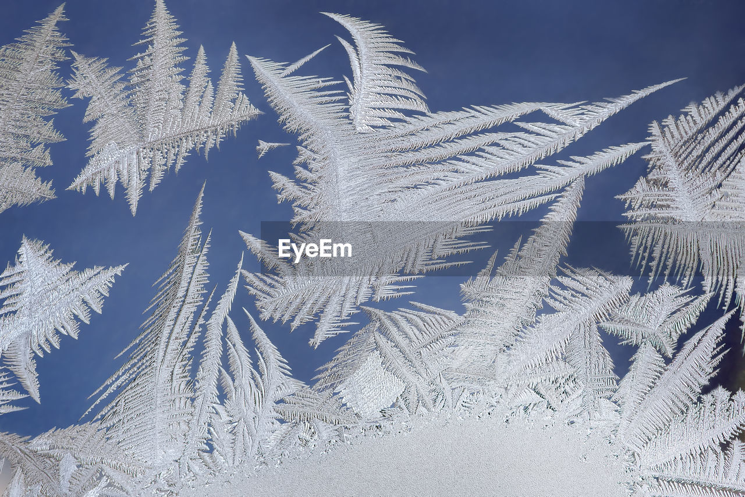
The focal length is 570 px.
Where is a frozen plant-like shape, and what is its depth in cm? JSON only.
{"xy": [401, 175], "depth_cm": 7.4}
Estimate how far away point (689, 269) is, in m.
0.073
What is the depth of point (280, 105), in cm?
7.5
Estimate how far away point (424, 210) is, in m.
0.073
